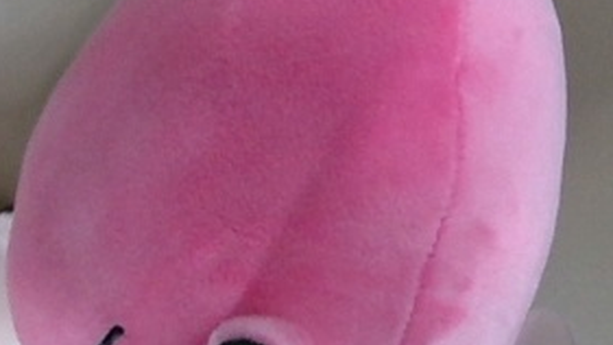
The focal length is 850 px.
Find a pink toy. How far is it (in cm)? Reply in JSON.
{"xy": [297, 147], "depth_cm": 16.4}
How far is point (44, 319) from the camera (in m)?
0.174
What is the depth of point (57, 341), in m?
0.170
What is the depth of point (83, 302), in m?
0.169
